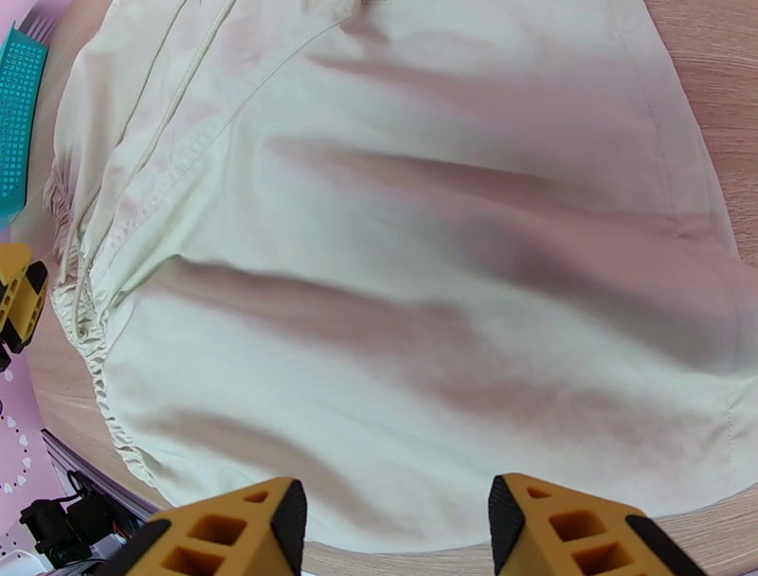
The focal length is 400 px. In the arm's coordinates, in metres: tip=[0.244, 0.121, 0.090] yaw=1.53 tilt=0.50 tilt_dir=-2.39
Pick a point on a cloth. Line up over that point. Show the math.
Cloth: at (393, 255)
Spot straight below the gripper: (469, 388)
Gap right in the image ≈ -0.033 m
Gap up in the image ≈ 0.056 m
Image right, in the arm's axes = (cos(yaw), sin(yaw)) = (cos(1.53), sin(1.53)) = (0.041, 0.999)
Image up, in the arm's axes = (-sin(yaw), cos(yaw)) = (-0.999, 0.041)
Move = gap right × image right + gap up × image up = -0.033 × (0.041, 0.999) + 0.056 × (-0.999, 0.041) = (-0.057, -0.031) m
New position = tip + move = (0.244, 0.121) + (-0.057, -0.031) = (0.187, 0.090) m
Distance to move = √((-0.057)² + (-0.031)²) = 0.065 m
Lined up to begin with (within 0.02 m)? 0.065 ≥ 0.02, so no
